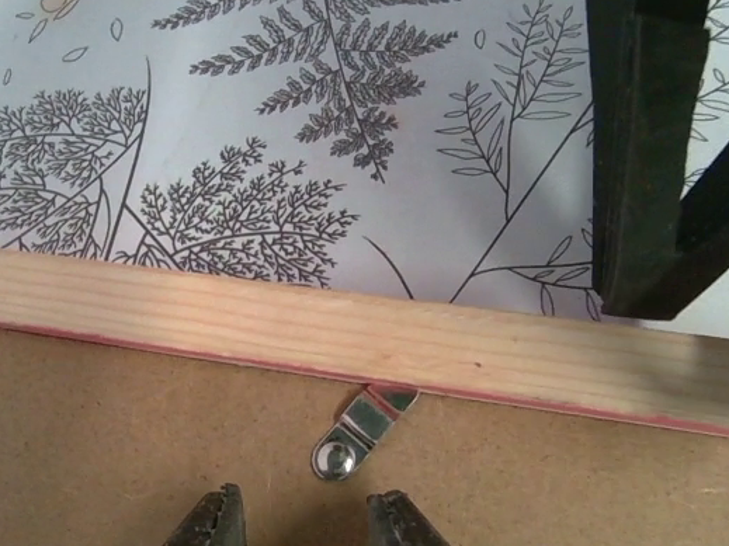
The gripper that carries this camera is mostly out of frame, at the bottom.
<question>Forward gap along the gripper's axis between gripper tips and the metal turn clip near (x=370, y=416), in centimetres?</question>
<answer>1.4 centimetres</answer>
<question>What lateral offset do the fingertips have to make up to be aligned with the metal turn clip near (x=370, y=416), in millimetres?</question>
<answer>Right: 11 millimetres</answer>
